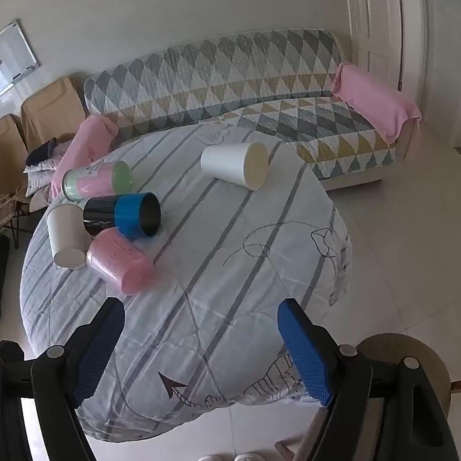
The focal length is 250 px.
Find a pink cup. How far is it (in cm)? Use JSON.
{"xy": [111, 255], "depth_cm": 27.9}
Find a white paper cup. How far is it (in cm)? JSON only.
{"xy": [240, 163], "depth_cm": 31.7}
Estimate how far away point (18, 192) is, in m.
1.26
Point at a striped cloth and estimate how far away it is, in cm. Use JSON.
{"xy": [200, 344], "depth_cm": 24.7}
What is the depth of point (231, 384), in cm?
22.2
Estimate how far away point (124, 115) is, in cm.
125.8
